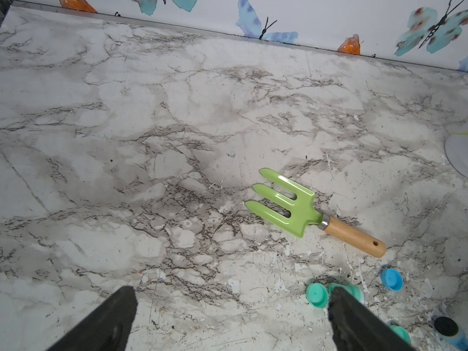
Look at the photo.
Moving sideways, through which edge could the wooden handle leave the frame after the shorter trip: right or left? right
If the gripper must move toward the wooden handle, should it shift right or left in this view? right
Tapping the blue cap at pixel (392,278) on its left edge sends it which way, toward the centre or away from the centre of the image? away from the centre
